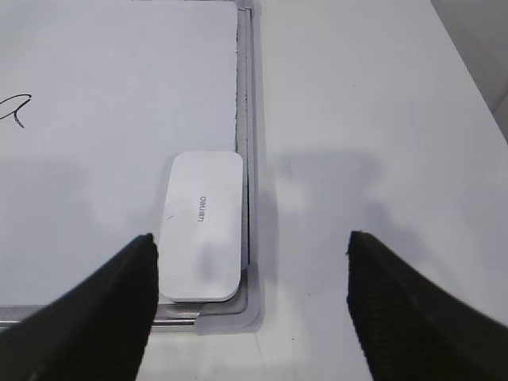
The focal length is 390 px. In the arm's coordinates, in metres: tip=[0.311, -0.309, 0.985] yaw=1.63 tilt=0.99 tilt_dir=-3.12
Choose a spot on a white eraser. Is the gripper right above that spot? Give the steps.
White eraser: pixel (200, 241)
Spot straight below the gripper: (231, 353)
Error right in the image: about -0.026 m
Error up in the image: about 0.070 m
Image right, in the arm's axes = (cos(yaw), sin(yaw)) = (cos(1.63), sin(1.63)) = (-0.059, 0.998)
Image up, in the arm's axes = (-sin(yaw), cos(yaw)) = (-0.998, -0.059)
Move = error right * image right + error up * image up = -0.026 * (-0.059, 0.998) + 0.070 * (-0.998, -0.059) = (-0.068, -0.030) m
Target = tip + move = (0.311, -0.309) + (-0.068, -0.030) = (0.243, -0.339) m
Length of the move = sqrt((-0.068)^2 + (-0.030)^2) = 0.074 m
Lined up (within 0.02 m)? 0.074 >= 0.02, so no
